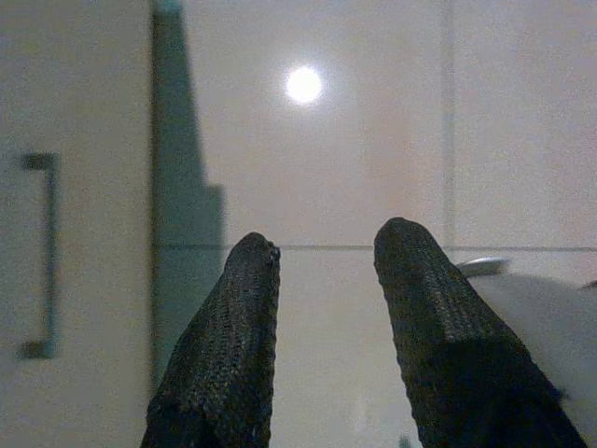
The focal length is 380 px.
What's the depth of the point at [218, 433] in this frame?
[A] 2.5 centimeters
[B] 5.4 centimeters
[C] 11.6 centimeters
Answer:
B
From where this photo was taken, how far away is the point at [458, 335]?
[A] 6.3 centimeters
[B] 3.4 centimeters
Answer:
A
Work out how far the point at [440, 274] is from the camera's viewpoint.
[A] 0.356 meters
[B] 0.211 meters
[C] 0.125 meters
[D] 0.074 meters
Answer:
D
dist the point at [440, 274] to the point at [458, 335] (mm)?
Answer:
14 millimeters
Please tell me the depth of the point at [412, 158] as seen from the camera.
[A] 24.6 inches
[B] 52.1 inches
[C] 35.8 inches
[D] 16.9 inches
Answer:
A
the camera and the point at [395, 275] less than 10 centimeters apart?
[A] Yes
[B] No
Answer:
A
